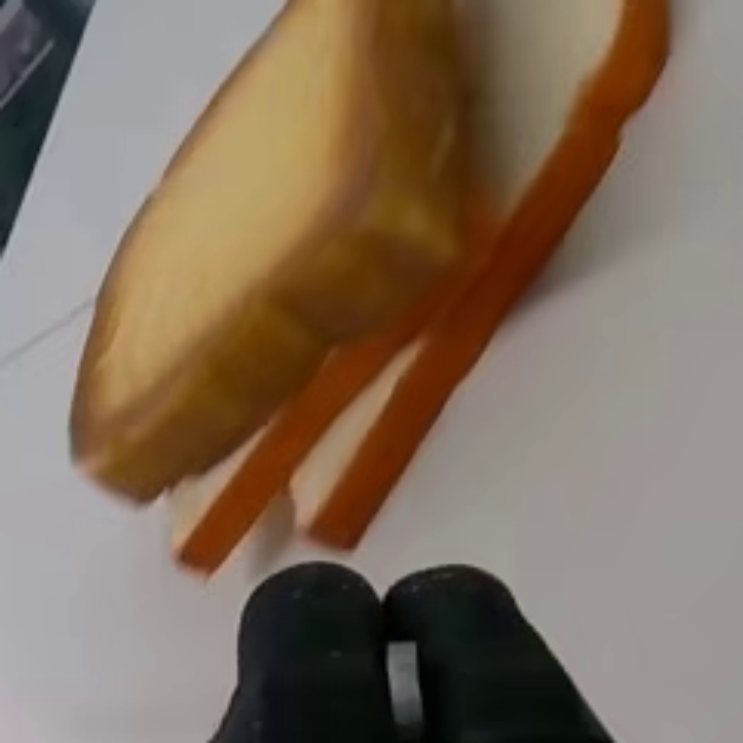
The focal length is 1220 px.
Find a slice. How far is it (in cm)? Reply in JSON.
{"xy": [300, 223], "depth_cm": 23.7}
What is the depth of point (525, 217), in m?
0.237
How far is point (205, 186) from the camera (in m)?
0.301
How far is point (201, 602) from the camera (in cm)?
32.1
